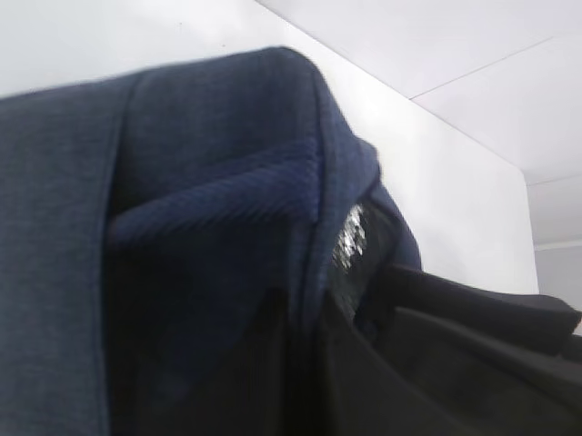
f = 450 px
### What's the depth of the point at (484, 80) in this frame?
58.0cm

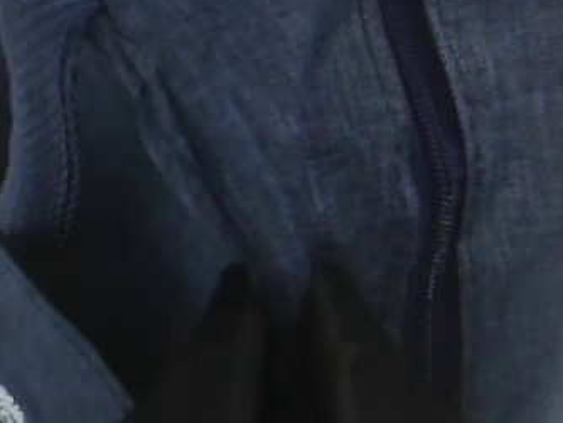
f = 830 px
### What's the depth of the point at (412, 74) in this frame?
12.3cm

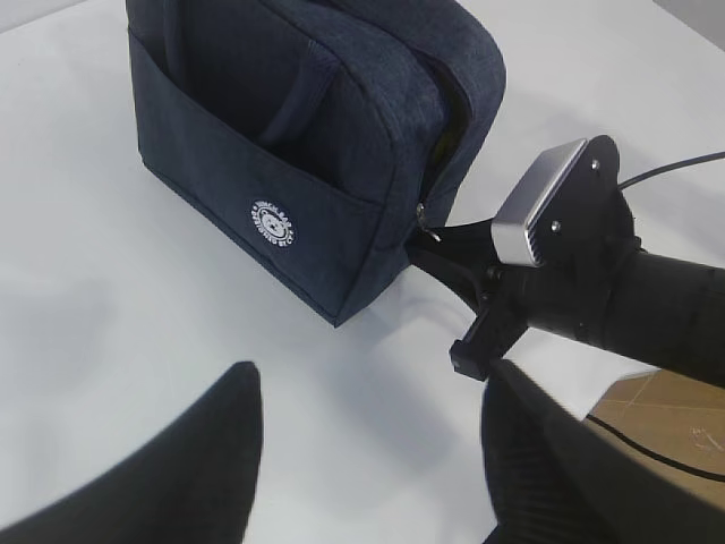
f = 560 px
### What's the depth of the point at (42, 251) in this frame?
41.1cm

